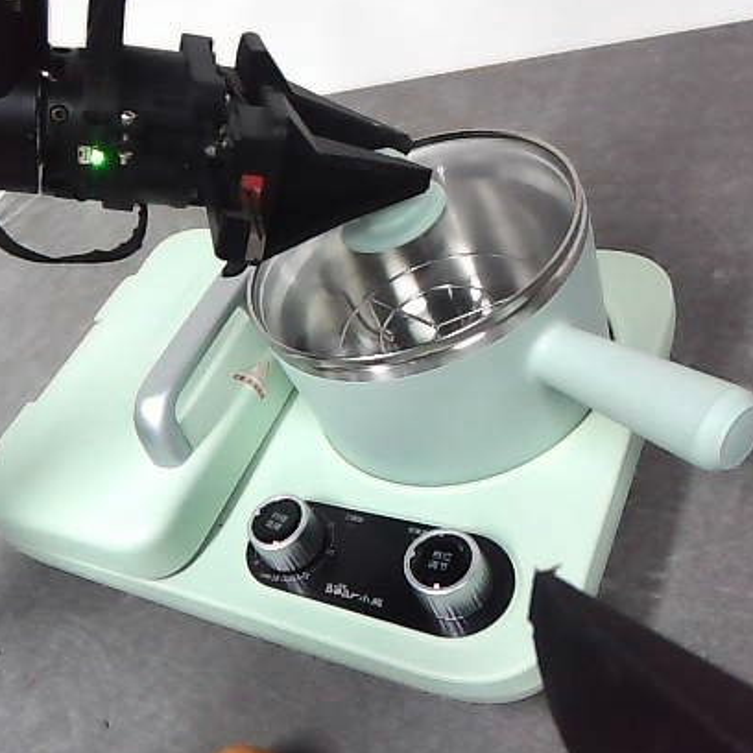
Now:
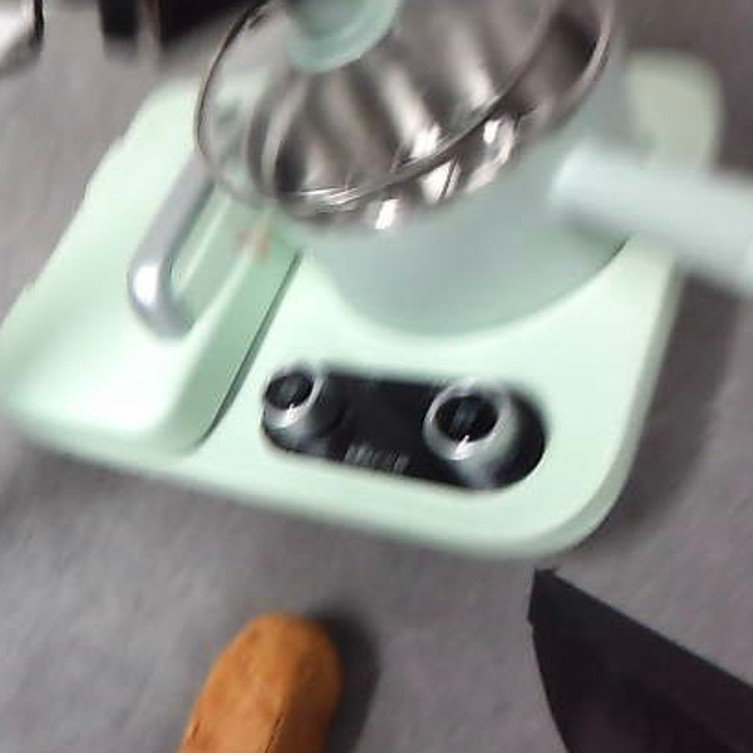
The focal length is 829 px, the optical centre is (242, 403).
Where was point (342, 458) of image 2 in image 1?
[320, 594]
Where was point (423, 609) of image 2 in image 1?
[390, 750]
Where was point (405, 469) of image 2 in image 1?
[379, 609]
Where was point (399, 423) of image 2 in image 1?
[376, 565]
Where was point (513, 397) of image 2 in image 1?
[483, 549]
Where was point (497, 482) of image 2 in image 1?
[464, 628]
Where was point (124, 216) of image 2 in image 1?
[129, 346]
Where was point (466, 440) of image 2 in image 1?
[437, 586]
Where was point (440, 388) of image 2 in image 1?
[416, 534]
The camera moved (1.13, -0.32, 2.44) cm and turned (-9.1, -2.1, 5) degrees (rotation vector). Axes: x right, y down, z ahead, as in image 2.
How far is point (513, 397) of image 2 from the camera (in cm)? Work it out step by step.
In image 1: (483, 549)
Lens distortion: small
Without the rotation = (483, 549) rotated by (9.1, 2.1, -5) degrees = (519, 394)
Parallax in x = 519 − 513 = 6 px, too small to triangulate
Depth by eye ≈ 33.3 cm
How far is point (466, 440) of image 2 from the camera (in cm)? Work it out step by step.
In image 1: (437, 586)
Lens distortion: small
Without the rotation = (437, 586) rotated by (9.1, 2.1, -5) degrees = (474, 434)
Parallax in x = 474 − 466 = 8 px, too small to triangulate
Depth by eye ≈ 31.6 cm
